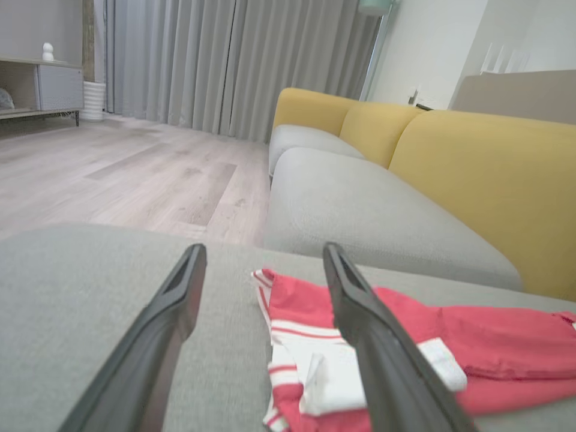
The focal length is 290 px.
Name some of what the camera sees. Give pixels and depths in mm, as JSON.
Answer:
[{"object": "garment", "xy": [479, 354], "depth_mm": 268}]

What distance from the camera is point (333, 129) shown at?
106.93 inches

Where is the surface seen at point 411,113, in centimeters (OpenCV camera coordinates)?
(65.6, -55.0, 164.1)

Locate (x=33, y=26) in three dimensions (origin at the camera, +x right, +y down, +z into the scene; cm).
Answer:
(-194.9, -146.9, 206.1)

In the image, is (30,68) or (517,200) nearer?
(517,200)

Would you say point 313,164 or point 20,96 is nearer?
point 313,164

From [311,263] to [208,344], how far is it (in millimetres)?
217

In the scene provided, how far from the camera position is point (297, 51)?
3.269m

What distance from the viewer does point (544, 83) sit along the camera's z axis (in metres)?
1.184

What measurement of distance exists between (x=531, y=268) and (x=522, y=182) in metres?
0.235

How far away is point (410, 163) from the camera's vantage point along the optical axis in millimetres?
1425

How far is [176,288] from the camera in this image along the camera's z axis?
0.259ft

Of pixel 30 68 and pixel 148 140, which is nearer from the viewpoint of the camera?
pixel 30 68

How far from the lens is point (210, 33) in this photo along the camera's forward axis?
10.276 feet

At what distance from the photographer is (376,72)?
3077 mm

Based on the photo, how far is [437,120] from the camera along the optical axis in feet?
4.372

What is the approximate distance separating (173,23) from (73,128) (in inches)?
63.99

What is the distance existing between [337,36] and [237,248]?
3.500 metres
